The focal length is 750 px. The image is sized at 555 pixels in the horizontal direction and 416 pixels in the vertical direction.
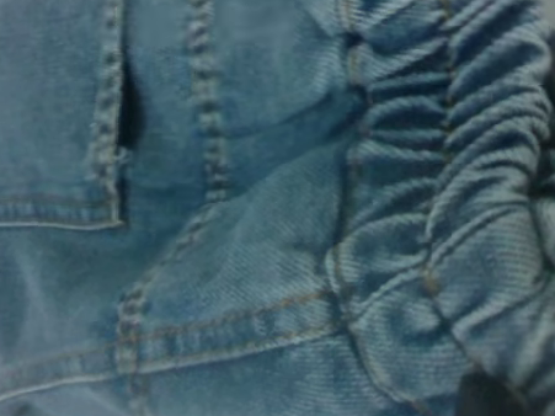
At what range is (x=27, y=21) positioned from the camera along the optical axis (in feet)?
0.85

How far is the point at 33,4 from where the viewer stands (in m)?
0.26

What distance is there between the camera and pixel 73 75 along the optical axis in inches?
9.67

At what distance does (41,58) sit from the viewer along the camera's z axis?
25.5cm

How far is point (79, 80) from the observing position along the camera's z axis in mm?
244

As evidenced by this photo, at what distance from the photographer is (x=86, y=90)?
0.24 metres

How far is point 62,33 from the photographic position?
247 mm

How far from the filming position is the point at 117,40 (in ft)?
0.75

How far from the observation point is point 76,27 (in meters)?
0.24
